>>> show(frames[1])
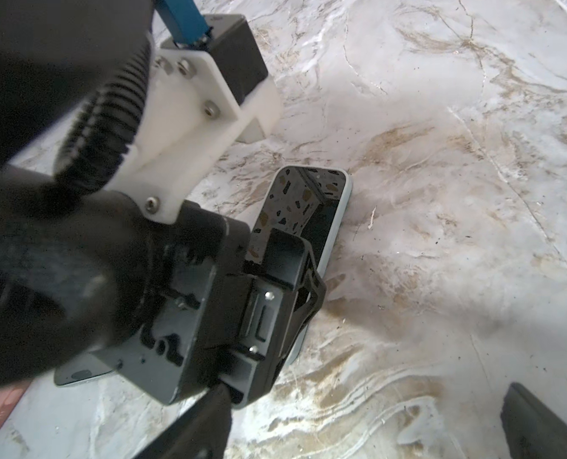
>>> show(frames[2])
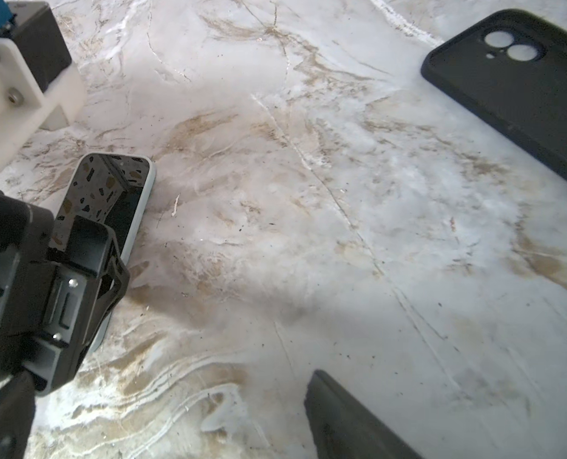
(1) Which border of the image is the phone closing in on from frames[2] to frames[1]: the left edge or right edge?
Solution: right edge
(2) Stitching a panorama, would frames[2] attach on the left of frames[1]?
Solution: no
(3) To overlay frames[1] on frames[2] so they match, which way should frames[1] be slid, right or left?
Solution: left
